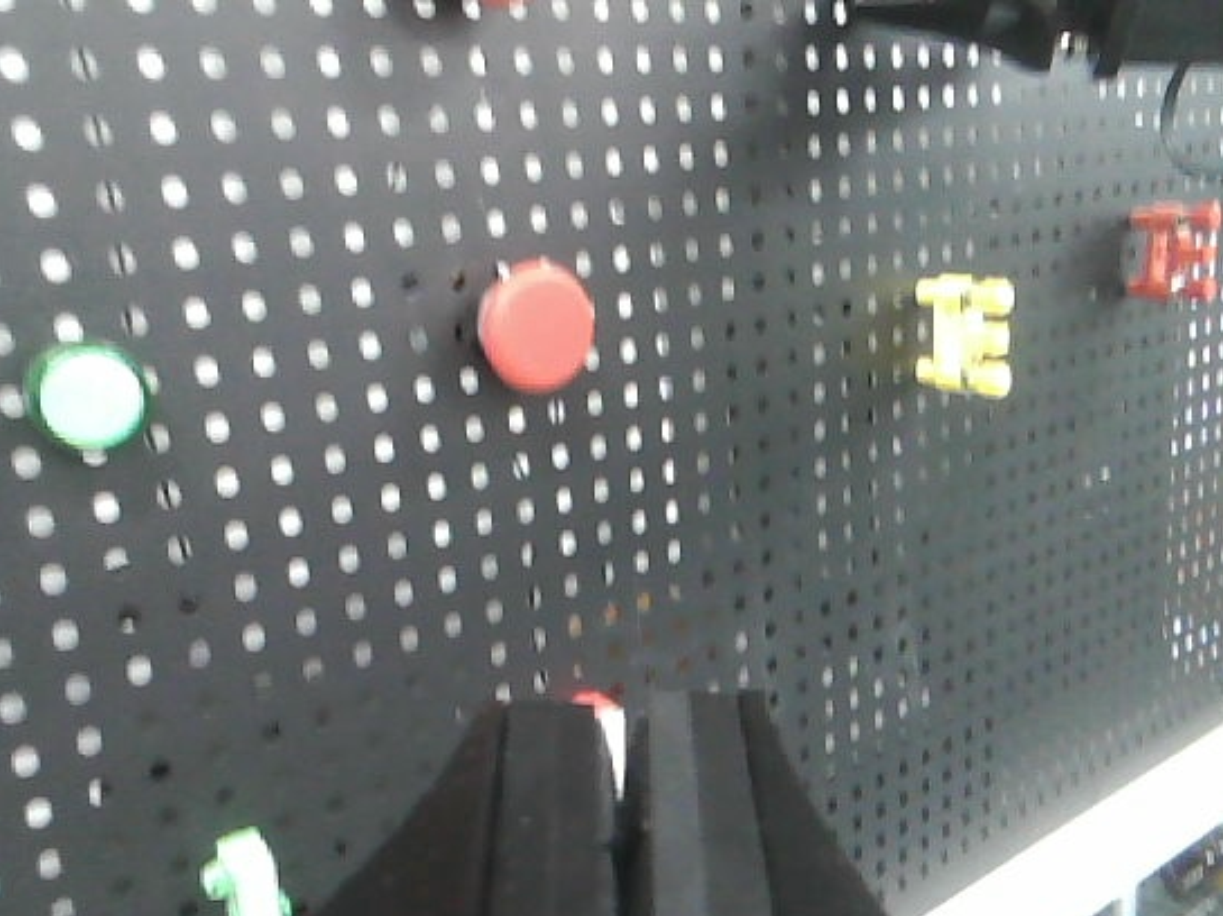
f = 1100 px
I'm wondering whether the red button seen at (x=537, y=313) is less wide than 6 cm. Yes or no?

yes

